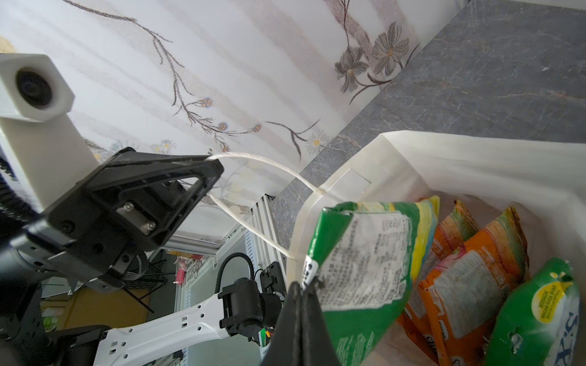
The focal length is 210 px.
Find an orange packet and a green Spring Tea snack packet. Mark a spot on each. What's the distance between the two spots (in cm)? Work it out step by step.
Orange packet: at (467, 287), depth ≈ 18.8 cm
Green Spring Tea snack packet: at (534, 337), depth ≈ 14.5 cm
Offset in the image plane ≈ 1.7 cm
Depth offset = 18.8 - 14.5 = 4.3 cm
Total distance = √(offset in the image plane² + depth offset²) = √(1.7² + 4.3²) = 4.6 cm
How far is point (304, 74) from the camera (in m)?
0.48
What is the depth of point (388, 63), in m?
0.52
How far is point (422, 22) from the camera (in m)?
0.48
